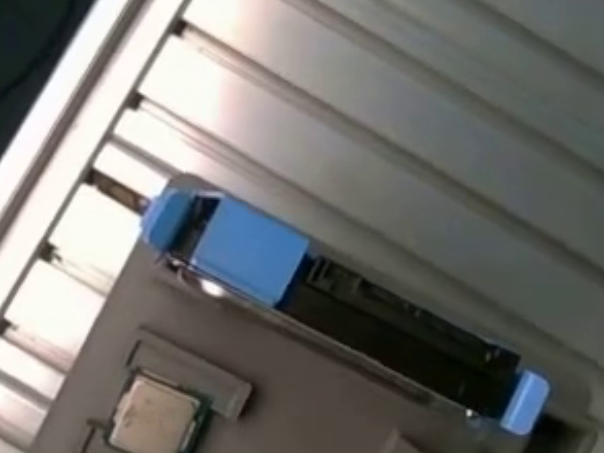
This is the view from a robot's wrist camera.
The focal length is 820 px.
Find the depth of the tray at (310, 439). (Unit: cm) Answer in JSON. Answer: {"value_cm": 37}
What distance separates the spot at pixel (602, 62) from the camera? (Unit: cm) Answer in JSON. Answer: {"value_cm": 39}
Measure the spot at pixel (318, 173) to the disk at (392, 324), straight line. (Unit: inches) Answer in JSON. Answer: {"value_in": 7}
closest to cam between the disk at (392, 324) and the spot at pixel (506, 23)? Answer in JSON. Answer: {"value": "disk at (392, 324)"}
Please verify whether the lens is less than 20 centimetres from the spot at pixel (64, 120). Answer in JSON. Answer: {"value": false}
